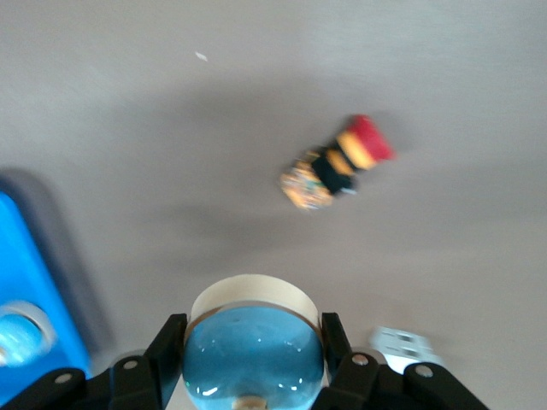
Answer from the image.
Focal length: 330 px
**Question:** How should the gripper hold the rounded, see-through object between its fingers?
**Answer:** Gently but securely, without squeezing hard.

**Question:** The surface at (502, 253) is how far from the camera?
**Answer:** The camera is 27.3 cm from the surface at (502, 253).

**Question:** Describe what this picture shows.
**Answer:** A black gripper is around a shiny, rounded blue object with a white rim, above a grey surface with a blue item at the left, a small red, black and orange object, and a small pale piece near the gripper.

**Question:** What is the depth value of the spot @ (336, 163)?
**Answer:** The spot @ (336, 163) sits about 23.4 cm away.

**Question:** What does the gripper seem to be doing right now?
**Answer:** It seems to be holding or moving a clear, rounded object with blue inside and a white rim.

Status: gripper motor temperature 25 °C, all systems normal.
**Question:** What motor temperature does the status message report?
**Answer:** 25 °C

